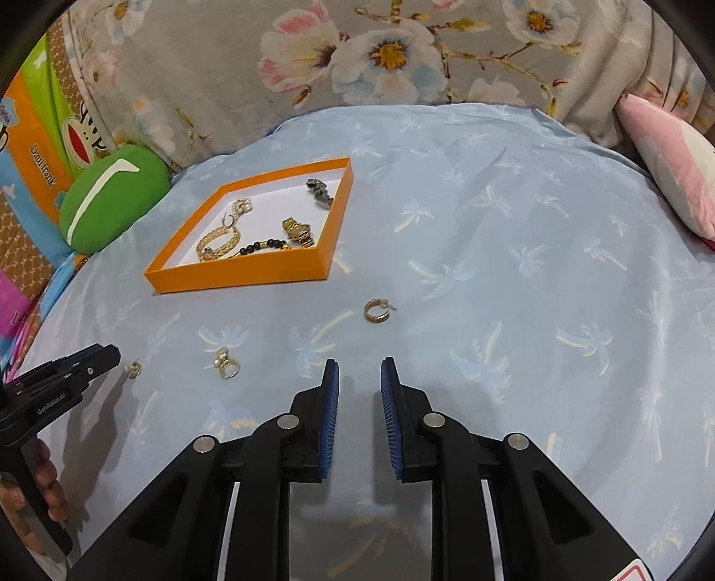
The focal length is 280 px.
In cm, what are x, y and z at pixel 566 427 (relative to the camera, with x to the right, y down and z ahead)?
(11.2, 6.9, 10.7)

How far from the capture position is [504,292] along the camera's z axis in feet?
0.587

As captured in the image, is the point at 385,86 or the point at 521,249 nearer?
the point at 521,249

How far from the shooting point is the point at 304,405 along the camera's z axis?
9.0 cm

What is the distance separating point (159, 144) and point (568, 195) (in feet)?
2.829

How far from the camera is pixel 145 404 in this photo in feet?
0.522

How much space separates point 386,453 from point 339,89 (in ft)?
1.948

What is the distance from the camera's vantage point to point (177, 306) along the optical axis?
0.764ft

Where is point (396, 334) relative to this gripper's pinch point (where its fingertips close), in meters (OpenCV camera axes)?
(0.022, -0.016, 0.043)

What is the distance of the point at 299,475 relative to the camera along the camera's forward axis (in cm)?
6.4

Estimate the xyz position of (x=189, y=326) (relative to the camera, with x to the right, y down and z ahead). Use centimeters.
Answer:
(-14.9, 2.3, 21.0)

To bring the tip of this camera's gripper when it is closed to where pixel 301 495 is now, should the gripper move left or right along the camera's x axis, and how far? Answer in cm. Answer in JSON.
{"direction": "left", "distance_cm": 3.0}

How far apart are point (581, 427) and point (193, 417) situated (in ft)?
0.778

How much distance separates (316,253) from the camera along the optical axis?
19.9cm

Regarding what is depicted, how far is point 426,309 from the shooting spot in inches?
7.13

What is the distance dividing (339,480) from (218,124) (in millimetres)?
696

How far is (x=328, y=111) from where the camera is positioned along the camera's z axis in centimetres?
46.8

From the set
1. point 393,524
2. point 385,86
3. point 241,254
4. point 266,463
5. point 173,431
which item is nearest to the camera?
point 266,463

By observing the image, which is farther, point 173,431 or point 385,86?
point 385,86

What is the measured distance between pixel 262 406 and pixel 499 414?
135mm

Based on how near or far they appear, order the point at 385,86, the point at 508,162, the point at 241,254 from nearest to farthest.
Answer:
the point at 241,254, the point at 508,162, the point at 385,86

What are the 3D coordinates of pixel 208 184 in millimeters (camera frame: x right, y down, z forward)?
(-294, -227, 449)

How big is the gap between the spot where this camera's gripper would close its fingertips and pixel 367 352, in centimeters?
3.8

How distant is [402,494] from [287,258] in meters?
0.174

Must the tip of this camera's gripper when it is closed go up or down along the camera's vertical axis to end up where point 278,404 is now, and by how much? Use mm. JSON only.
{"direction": "down", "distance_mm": 25}

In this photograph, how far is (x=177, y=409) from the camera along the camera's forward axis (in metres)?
0.155

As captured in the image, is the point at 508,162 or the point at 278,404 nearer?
the point at 278,404
